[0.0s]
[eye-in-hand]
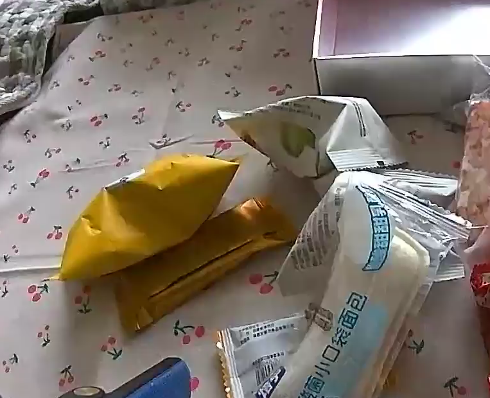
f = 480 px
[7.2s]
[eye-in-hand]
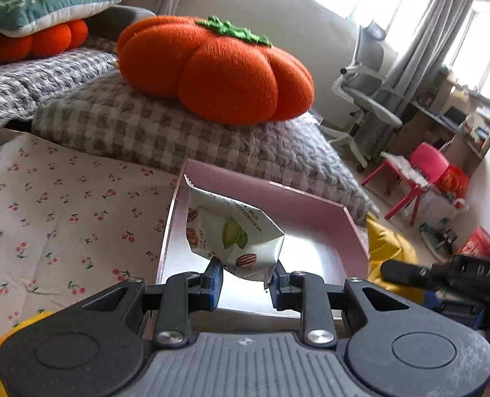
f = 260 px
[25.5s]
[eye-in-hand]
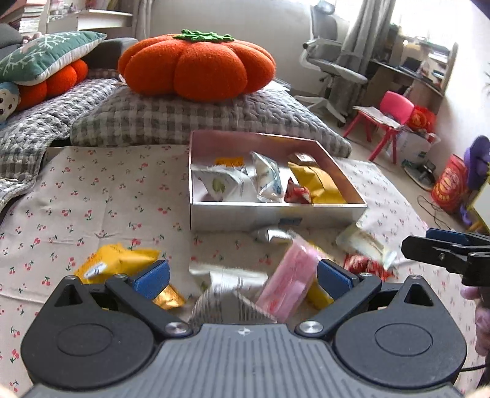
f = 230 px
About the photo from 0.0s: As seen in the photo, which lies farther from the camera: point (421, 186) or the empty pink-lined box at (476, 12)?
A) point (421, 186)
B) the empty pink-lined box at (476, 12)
B
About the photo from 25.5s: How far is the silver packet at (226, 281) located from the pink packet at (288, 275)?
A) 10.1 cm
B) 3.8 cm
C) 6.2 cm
C
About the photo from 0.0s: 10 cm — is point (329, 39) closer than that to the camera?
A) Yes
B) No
B
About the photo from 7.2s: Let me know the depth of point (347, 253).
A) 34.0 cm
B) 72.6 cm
A
